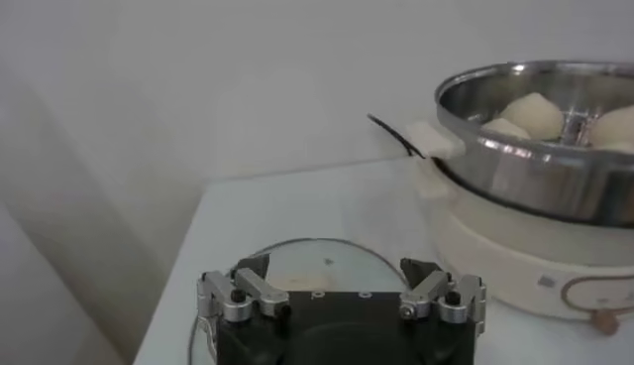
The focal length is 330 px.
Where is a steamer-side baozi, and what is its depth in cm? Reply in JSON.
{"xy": [531, 112], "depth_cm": 41.7}
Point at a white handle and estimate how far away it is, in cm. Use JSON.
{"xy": [437, 142], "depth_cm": 36.2}
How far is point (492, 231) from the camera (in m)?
0.364
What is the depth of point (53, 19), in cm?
51.6
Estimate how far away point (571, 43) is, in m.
0.621
